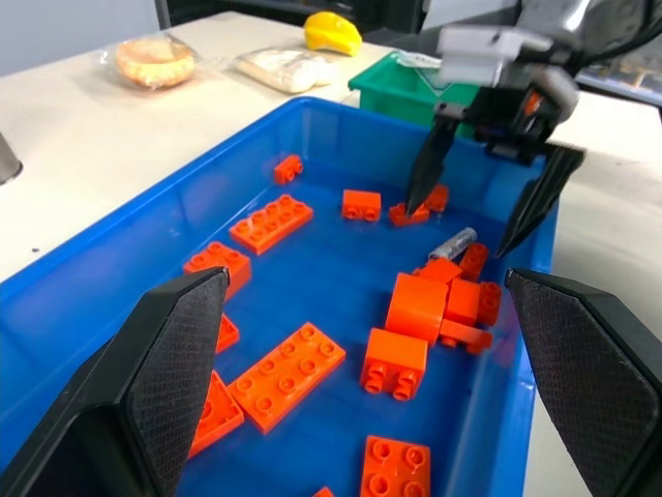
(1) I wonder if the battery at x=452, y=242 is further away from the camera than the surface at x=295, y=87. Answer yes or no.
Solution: No.
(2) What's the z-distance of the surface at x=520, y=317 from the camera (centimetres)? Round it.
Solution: 10
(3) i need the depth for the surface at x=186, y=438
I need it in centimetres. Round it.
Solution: 7
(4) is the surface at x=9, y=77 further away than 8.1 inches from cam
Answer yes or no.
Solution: Yes.
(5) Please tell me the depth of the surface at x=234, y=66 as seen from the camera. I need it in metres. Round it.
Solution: 0.59
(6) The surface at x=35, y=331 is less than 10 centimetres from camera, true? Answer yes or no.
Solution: No.
